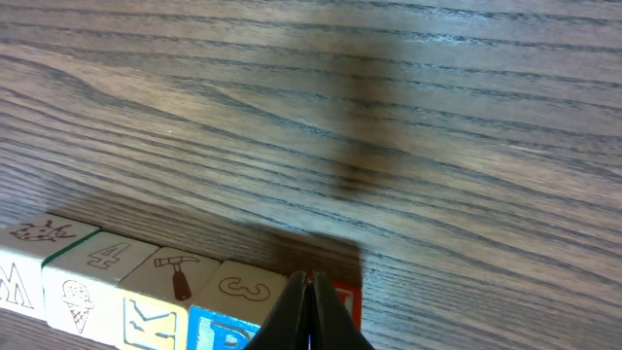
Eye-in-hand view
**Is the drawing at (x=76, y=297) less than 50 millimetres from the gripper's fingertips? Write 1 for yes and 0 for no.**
0

